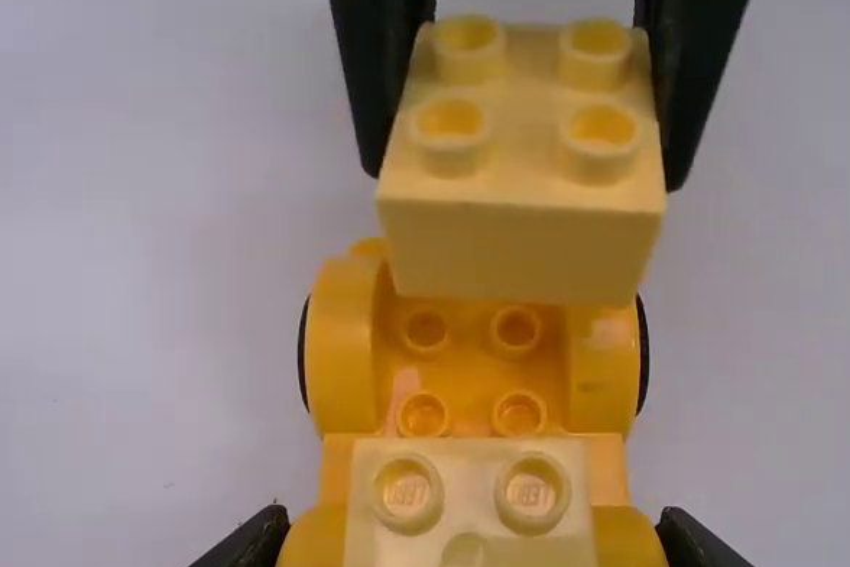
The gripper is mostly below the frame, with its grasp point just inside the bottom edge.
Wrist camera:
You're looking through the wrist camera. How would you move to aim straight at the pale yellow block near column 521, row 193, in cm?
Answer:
right: 0.6 / up: 5.9
